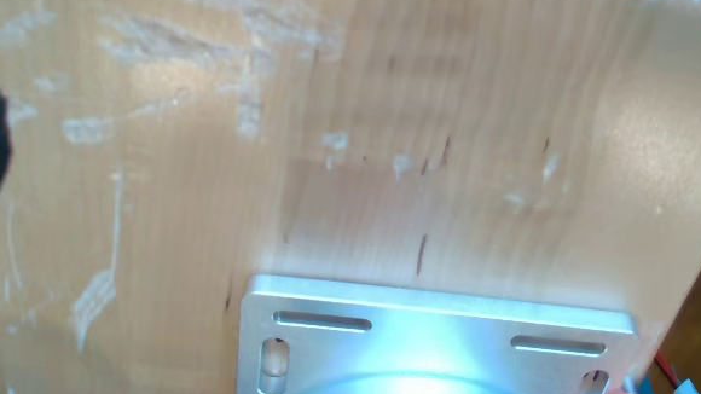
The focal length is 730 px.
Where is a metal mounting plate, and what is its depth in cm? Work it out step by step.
Pixel: (360, 340)
Endpoints: (239, 336), (636, 336)
Apparent size = 636 - 239 = 397 px
Actual size ≈ 13.2 cm
Depth = focal length · actual size / apparent size = 730 · 13.2 / 397 = 24.3 cm
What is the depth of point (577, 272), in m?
0.241
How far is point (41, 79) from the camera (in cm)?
20.1
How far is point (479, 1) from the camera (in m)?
0.190
